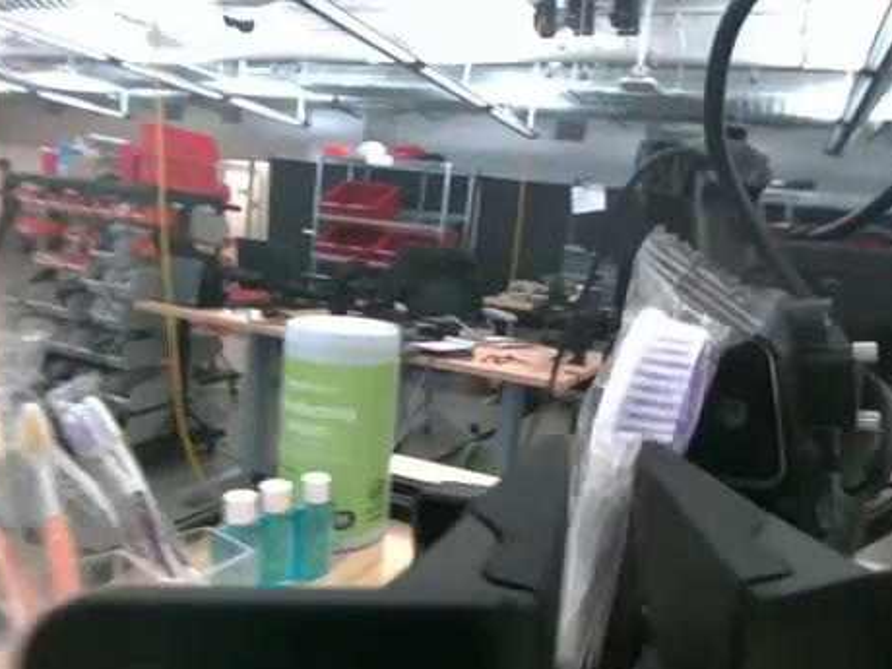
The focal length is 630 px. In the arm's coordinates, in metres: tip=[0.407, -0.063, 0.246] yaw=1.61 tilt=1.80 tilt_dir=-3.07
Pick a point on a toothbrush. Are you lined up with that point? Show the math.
Toothbrush: at (35, 423)
Going straight down, the gripper lands at: (596, 463)
Offset right in the picture ≈ -0.276 m
Offset up in the picture ≈ 0.228 m
Picture right, in the arm's axes = (cos(yaw), sin(yaw)) = (cos(1.61), sin(1.61)) = (-0.039, 0.999)
Picture up, in the arm's axes = (-sin(yaw), cos(yaw)) = (-0.999, -0.039)
Move = offset right × picture right + offset up × picture up = -0.276 × (-0.039, 0.999) + 0.228 × (-0.999, -0.039) = (-0.217, -0.285) m
Target = tip + move = (0.407, -0.063) + (-0.217, -0.285) = (0.190, -0.348) m
Length of the move = √((-0.217)² + (-0.285)²) = 0.358 m
Lined up (within 0.02 m)? 0.358 ≥ 0.02, so no
